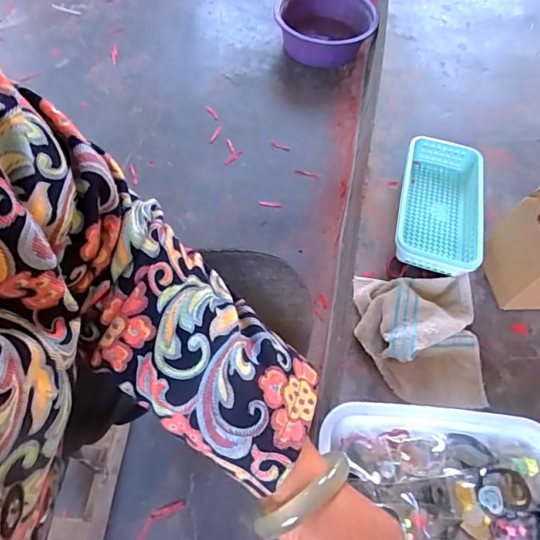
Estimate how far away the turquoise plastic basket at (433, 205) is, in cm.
73.9
